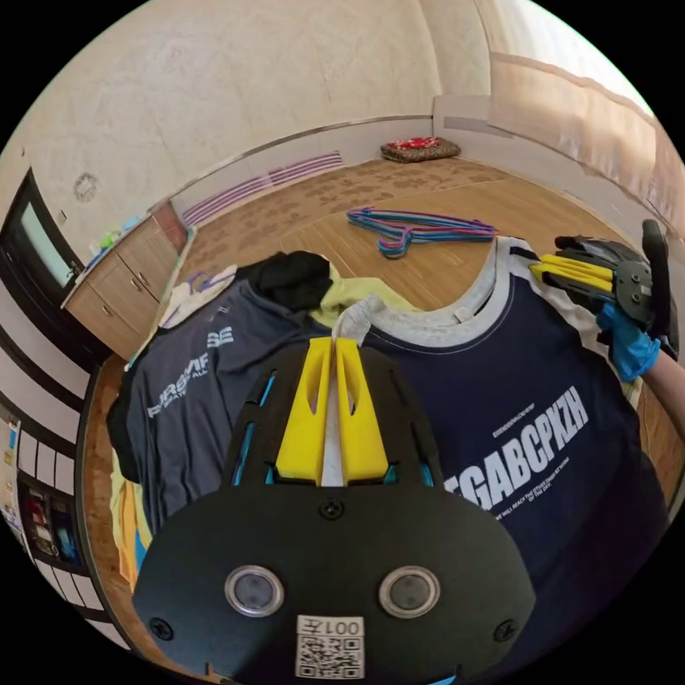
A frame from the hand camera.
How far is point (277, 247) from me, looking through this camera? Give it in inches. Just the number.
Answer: 29.4
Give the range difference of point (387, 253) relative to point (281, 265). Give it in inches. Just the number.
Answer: 6.3
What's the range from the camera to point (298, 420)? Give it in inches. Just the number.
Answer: 3.0
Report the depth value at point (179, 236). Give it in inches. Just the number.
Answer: 48.1
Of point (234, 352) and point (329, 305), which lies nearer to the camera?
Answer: point (234, 352)
